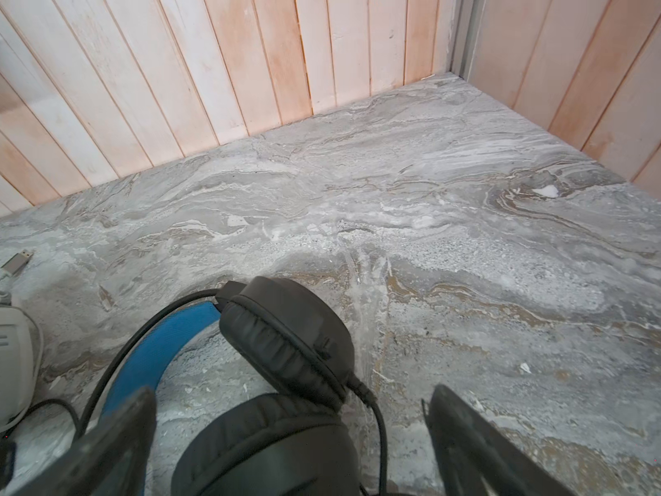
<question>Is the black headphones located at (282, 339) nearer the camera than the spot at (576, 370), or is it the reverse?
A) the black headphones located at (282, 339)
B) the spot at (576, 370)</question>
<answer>A)</answer>
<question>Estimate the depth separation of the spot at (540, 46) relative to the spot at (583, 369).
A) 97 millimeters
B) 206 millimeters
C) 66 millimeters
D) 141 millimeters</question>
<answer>B)</answer>
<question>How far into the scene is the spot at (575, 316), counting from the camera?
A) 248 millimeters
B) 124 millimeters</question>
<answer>A)</answer>
